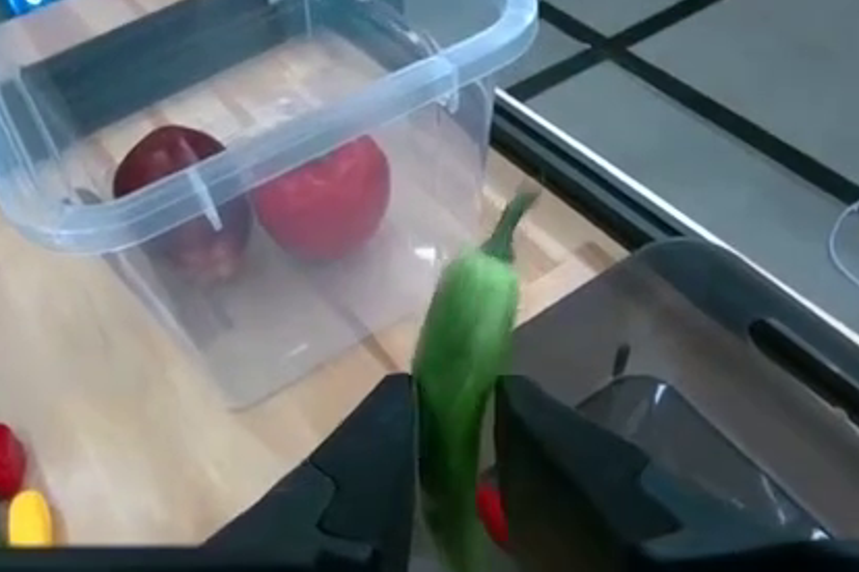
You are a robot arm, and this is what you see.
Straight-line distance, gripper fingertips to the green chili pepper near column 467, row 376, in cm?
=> 0.6 cm
